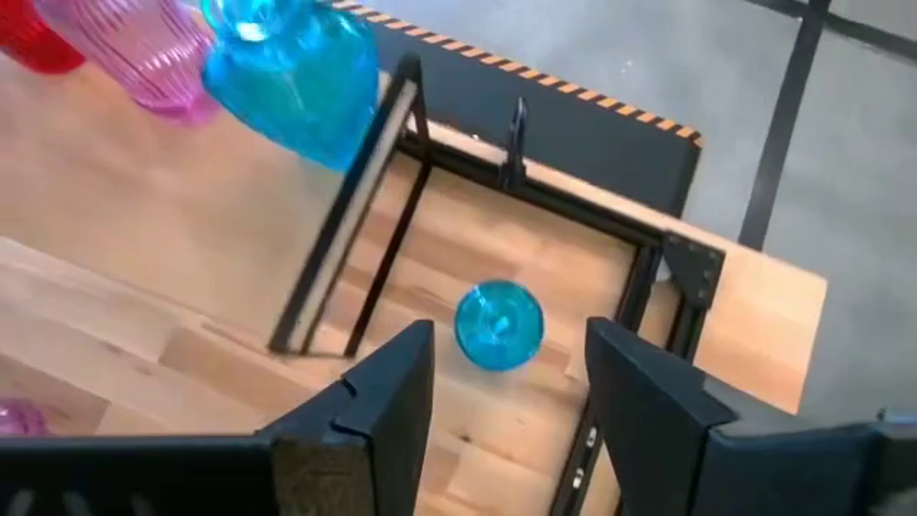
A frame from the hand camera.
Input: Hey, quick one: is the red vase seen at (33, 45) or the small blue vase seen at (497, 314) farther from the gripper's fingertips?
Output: the red vase
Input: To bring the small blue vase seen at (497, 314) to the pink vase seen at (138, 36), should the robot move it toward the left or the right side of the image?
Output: left
